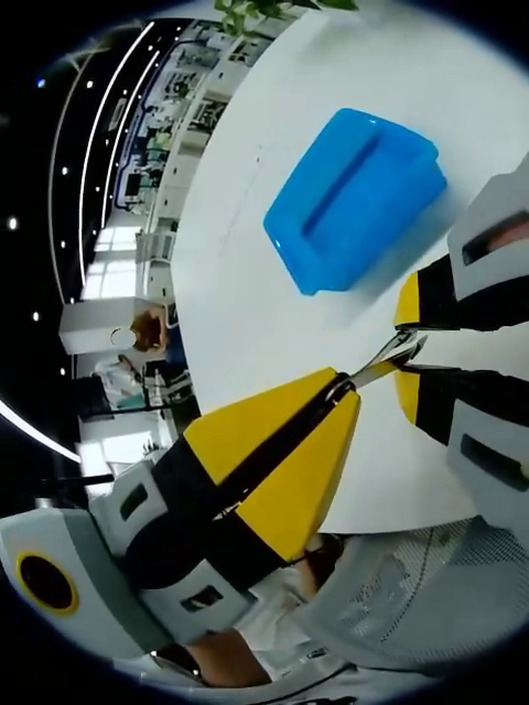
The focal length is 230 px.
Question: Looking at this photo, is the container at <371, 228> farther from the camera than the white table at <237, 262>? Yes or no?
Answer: no

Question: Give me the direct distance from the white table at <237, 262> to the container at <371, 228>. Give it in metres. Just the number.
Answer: 0.311

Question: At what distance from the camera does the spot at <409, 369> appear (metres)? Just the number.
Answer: 0.082

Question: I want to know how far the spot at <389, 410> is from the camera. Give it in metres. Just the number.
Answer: 0.195

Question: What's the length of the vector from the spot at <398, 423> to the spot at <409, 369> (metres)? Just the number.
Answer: 0.134

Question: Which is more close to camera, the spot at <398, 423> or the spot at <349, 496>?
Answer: spot at <398, 423>

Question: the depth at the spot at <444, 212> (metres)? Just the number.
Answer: 0.128

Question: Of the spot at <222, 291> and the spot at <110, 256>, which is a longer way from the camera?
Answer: spot at <110, 256>

